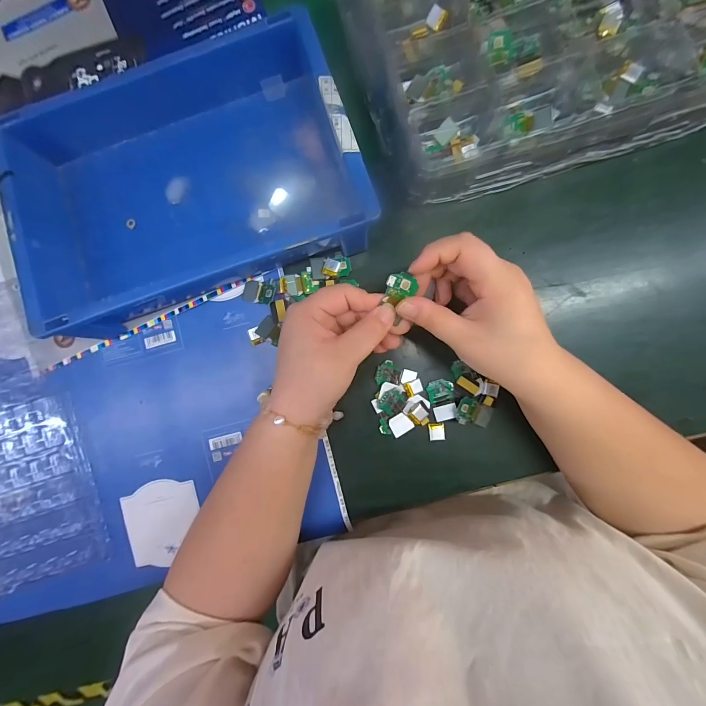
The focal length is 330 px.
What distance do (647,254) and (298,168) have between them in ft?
1.141

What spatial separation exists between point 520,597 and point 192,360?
321 mm

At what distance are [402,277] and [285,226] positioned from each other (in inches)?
5.61

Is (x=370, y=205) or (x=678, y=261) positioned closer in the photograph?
(x=370, y=205)

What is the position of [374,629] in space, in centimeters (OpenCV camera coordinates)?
(1.2, 15.5, 19.8)

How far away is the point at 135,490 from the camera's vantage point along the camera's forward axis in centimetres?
33.8

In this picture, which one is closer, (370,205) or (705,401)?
(370,205)

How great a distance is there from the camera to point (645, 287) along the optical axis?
321mm

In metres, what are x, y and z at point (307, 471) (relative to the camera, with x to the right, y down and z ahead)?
(-0.040, 0.099, 0.290)

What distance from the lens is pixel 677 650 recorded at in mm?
167

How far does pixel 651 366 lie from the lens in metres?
0.332

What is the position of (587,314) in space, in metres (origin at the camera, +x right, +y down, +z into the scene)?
(0.228, -0.040, 0.325)

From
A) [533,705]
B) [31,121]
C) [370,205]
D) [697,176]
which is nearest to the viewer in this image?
[533,705]

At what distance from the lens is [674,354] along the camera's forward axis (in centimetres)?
32.9

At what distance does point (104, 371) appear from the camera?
1.081 ft

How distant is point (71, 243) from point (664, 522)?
0.556 meters

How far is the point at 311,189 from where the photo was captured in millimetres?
314

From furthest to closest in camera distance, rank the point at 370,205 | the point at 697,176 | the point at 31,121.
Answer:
1. the point at 697,176
2. the point at 31,121
3. the point at 370,205

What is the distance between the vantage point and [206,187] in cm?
32.0

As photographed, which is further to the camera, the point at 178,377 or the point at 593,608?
the point at 178,377

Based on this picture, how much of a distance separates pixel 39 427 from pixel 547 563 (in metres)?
0.452

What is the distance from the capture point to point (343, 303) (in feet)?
0.813

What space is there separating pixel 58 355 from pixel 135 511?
0.580ft
